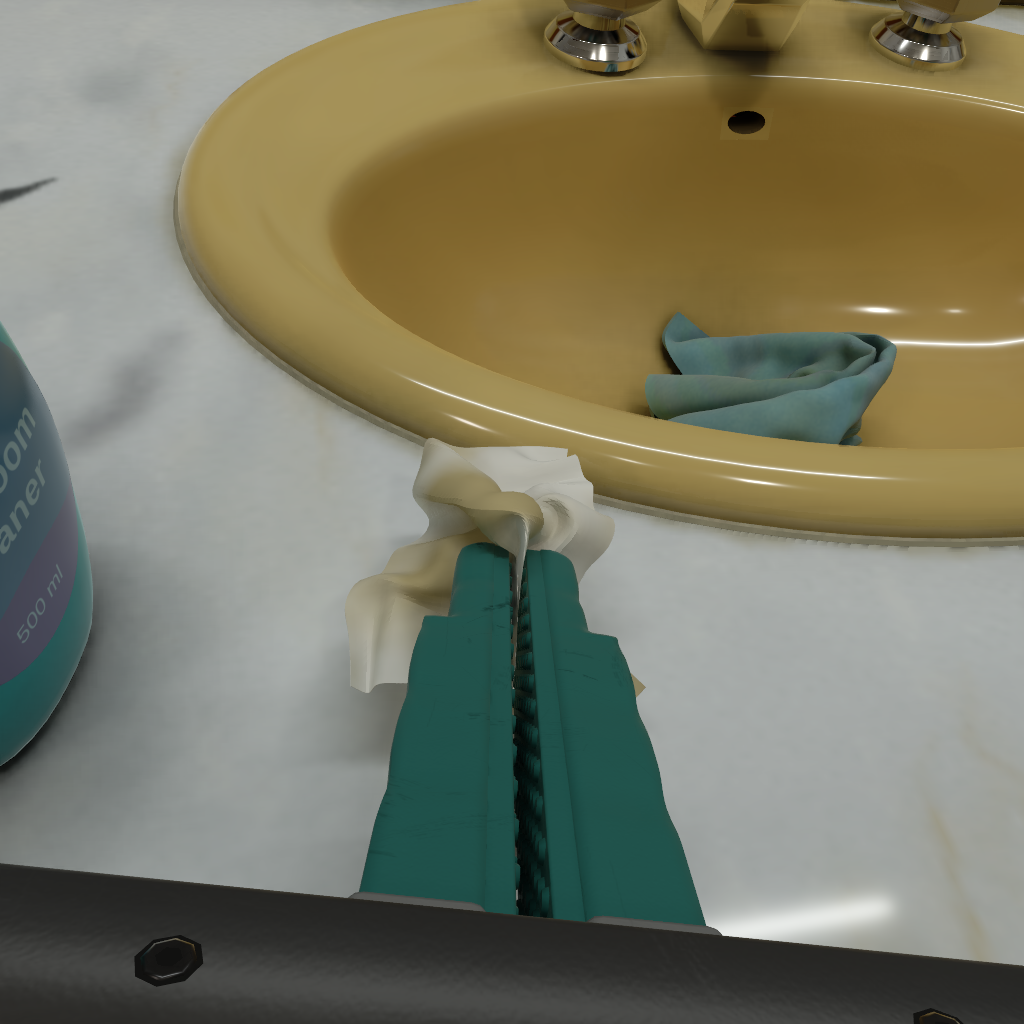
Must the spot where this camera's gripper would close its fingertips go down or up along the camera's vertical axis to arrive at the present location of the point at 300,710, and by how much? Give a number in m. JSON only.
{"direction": "down", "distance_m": 0.029}

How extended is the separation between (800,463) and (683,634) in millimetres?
67

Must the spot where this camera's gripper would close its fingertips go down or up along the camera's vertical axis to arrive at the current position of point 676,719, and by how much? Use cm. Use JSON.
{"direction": "down", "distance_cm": 3.4}

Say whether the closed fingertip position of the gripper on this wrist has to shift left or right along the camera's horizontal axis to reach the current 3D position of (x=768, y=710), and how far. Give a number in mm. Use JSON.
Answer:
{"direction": "right", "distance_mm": 67}

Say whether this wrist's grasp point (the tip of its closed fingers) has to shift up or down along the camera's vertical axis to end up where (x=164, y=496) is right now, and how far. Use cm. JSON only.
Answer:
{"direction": "up", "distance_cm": 2.4}

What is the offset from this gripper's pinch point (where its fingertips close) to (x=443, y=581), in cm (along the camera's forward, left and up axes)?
(0.0, 1.5, 0.3)

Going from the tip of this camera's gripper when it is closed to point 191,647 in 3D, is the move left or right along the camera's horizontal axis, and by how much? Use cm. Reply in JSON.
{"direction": "left", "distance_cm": 8.1}

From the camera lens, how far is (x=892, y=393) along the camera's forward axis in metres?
0.506

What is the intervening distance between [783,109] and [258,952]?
496 millimetres

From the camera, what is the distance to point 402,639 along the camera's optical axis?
20.2cm

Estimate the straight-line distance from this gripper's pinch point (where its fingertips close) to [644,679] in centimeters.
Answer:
5.2

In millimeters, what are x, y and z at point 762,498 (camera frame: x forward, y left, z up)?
(268, -74, 4)

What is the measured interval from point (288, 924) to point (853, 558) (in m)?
0.233

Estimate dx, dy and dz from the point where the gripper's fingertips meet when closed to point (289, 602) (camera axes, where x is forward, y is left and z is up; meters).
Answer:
(0.033, 0.059, -0.005)

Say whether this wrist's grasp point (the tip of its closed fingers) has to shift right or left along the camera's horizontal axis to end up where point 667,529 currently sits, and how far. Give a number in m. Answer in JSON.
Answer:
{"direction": "right", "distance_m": 0.047}

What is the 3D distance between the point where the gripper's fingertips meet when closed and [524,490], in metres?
0.032

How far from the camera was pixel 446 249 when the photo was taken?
426 millimetres

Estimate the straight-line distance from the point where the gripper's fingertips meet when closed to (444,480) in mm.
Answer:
31

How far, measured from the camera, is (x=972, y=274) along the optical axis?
51.1cm

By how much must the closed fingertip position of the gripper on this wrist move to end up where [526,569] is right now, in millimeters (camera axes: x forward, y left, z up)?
(-16, -3, 7)
